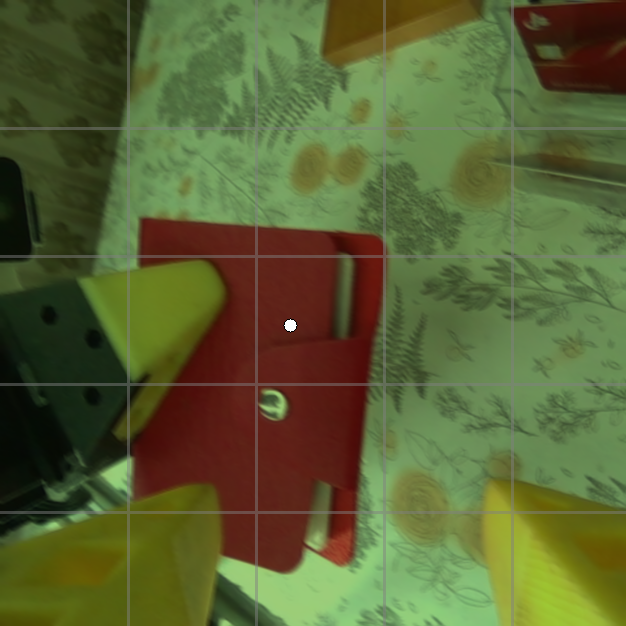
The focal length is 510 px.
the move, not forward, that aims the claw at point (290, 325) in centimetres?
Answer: 1.7 centimetres left / 0.3 centimetres up
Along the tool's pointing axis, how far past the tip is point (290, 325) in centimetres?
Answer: 6.9 centimetres
